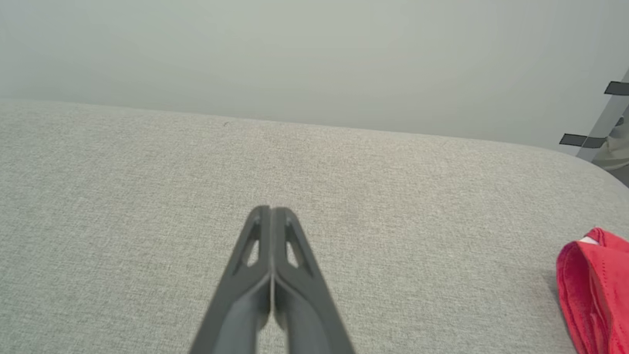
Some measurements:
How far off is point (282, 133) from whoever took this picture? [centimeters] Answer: 44.7 centimeters
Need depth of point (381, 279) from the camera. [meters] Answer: 0.279 meters
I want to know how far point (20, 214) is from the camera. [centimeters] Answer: 27.6 centimeters
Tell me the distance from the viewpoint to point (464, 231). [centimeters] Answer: 33.4 centimeters
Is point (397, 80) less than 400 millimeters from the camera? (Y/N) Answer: N
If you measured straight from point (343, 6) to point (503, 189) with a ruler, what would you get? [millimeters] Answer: 349 millimeters
